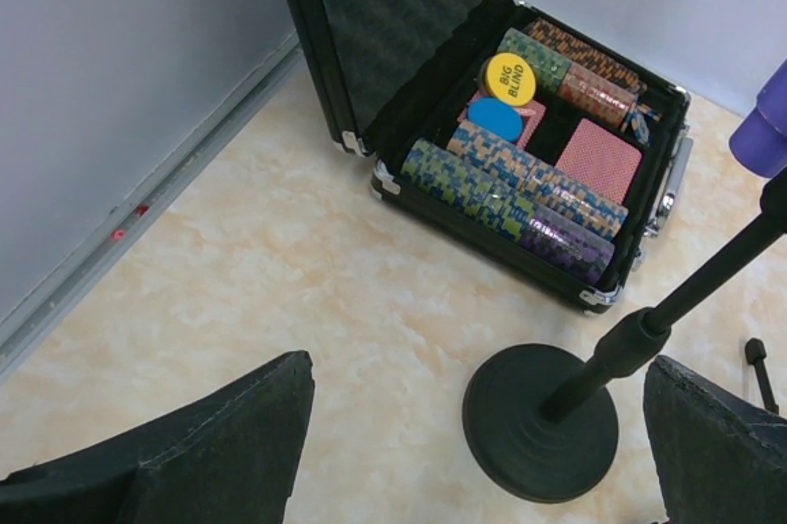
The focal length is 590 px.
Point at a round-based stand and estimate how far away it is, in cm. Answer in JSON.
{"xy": [545, 457], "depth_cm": 37.9}
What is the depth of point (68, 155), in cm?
37.0
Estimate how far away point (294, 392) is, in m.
0.136
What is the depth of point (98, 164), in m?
0.397
